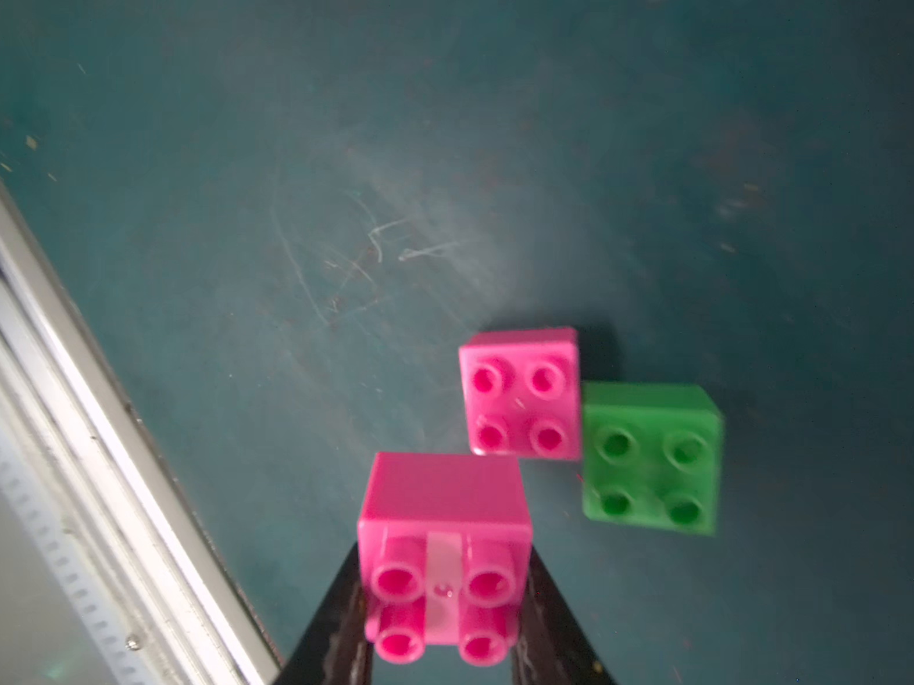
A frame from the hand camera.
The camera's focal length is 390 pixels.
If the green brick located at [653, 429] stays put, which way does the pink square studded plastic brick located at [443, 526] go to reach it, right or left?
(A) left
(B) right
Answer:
(B)
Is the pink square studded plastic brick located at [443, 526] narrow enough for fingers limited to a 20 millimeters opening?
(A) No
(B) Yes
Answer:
(A)
